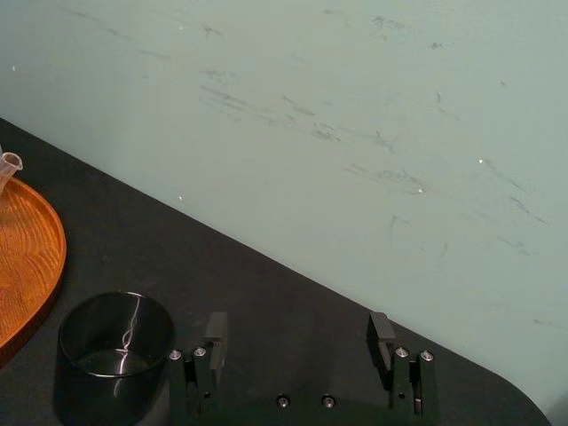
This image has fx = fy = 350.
Query: Please verify whether the lens is less than 6 inches from the spot at pixel x=225, y=303. Write 1 for yes and 0 for no.
Result: 0
Query: How far from the camera would you say the spot at pixel x=229, y=298 is (inches)?
Result: 14.5
Query: For this photo, is the spot at pixel x=493, y=395 or the spot at pixel x=29, y=335 closer to the camera?
Result: spot at pixel x=29, y=335
Query: The spot at pixel x=528, y=329 and the spot at pixel x=50, y=74: which one is nearer to the camera?
Result: spot at pixel x=528, y=329
Query: How far does the spot at pixel x=223, y=180 lie from the point of view of this shot (inches)?
Result: 18.0
